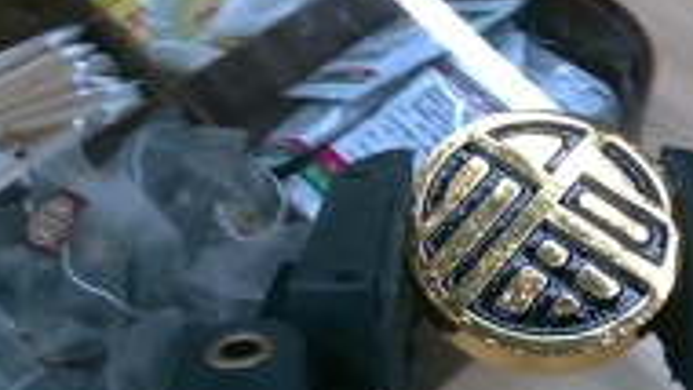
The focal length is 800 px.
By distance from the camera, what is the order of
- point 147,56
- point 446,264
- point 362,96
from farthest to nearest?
point 147,56 > point 362,96 > point 446,264

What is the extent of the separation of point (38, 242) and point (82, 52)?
0.325ft

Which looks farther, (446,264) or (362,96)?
(362,96)

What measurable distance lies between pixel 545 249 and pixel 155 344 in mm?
155

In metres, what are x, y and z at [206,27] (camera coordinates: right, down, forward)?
(-0.052, -0.064, 0.308)

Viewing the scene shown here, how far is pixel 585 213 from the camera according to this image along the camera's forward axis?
0.299ft

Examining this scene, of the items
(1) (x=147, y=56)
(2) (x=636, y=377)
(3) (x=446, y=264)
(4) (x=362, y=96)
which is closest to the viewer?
(3) (x=446, y=264)

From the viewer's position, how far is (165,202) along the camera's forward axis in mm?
249

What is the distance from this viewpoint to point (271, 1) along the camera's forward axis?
0.307 meters

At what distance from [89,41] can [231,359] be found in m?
0.279

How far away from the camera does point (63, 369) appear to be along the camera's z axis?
0.745ft

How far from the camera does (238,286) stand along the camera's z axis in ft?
0.745

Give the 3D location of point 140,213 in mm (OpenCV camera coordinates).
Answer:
(-59, 5, 246)

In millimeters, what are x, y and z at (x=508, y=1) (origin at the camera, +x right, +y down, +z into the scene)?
(61, -72, 288)

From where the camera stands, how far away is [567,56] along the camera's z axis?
0.279 metres

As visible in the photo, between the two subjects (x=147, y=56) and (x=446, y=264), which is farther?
(x=147, y=56)

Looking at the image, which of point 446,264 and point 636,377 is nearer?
point 446,264

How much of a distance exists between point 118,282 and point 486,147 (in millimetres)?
157

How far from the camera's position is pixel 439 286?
0.090 metres

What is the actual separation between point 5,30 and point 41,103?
0.299 feet

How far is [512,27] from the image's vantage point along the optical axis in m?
0.278

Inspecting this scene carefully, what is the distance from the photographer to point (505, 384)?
253 millimetres
